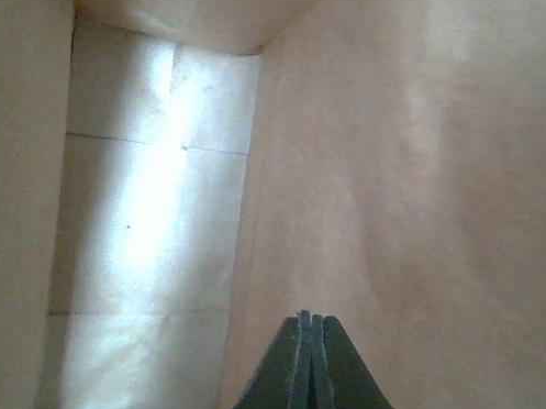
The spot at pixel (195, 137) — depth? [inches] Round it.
12
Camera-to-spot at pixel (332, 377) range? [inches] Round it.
3
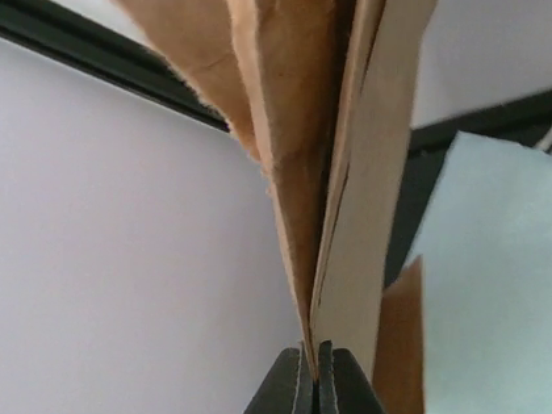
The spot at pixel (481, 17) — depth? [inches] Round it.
13
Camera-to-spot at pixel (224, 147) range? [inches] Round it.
19
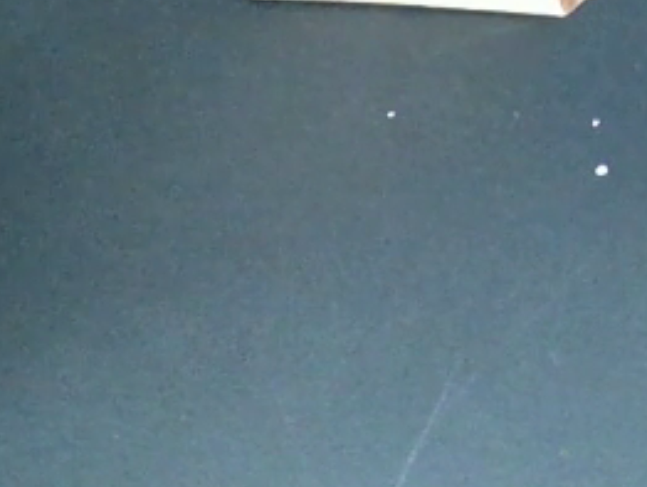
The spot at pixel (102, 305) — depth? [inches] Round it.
11
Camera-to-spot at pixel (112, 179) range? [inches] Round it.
11
